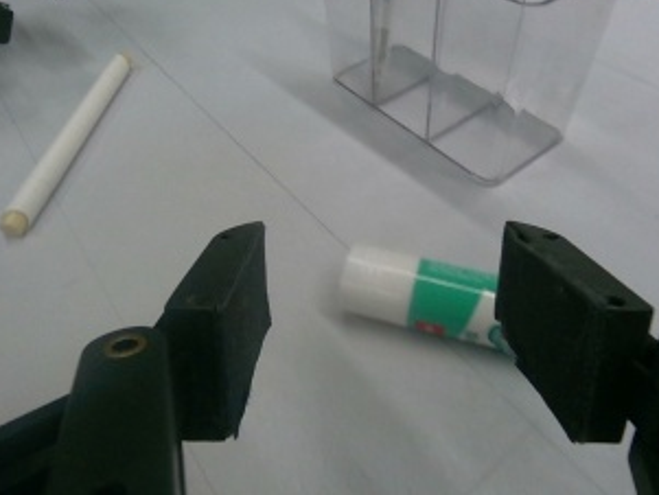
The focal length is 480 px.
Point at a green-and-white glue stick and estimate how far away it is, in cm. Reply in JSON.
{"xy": [403, 290], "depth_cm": 16.3}
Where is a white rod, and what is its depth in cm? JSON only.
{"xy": [18, 217], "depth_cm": 21.6}
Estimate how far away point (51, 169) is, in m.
0.236
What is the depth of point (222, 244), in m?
0.091
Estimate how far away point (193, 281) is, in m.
0.077
